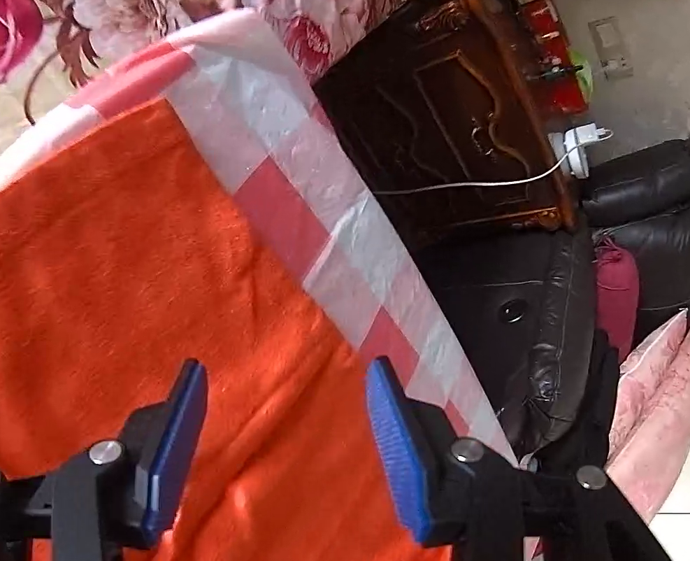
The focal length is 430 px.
[request] Give me the depth of the nightstand at [465, 112]. Measure in centimeters.
[reply] 77.1 centimeters
